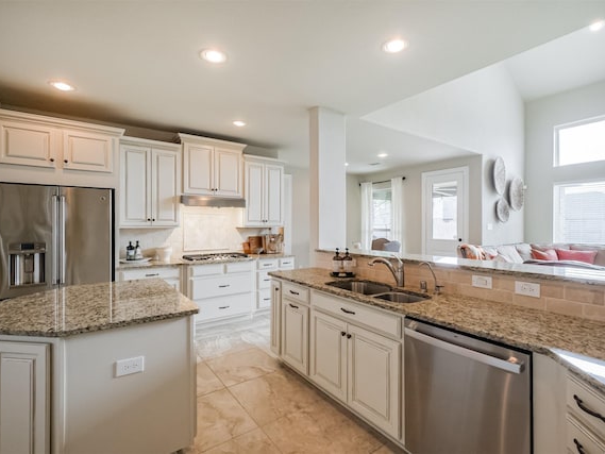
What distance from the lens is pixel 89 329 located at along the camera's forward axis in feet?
4.51

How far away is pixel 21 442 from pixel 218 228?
3.37 m

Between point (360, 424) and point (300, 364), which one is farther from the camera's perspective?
point (300, 364)

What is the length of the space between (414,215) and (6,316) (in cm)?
640

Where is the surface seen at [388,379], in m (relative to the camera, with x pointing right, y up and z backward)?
(0.51, -0.90, -1.74)

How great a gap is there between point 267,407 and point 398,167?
5.78 m

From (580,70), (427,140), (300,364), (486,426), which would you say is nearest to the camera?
(486,426)

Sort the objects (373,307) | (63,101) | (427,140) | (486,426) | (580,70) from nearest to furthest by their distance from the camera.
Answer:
1. (486,426)
2. (373,307)
3. (63,101)
4. (427,140)
5. (580,70)

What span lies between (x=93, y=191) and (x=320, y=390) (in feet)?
9.72

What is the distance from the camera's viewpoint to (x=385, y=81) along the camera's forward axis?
8.69ft

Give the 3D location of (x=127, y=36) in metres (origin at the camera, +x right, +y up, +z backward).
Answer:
(-1.20, 1.30, -2.00)

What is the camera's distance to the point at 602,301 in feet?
4.73

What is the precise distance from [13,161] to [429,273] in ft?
12.7

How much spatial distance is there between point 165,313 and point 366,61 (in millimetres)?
2295

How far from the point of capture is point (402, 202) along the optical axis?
21.8ft

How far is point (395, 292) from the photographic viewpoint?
2.18 metres

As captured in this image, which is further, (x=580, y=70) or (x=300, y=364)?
(x=580, y=70)

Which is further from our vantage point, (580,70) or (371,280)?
(580,70)

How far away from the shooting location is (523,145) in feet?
21.6

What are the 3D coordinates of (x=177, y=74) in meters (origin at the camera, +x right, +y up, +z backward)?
(-1.07, 1.30, -2.49)

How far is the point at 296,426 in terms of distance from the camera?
1.99m

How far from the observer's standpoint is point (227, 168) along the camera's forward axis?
4.22m

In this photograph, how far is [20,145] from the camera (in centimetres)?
281
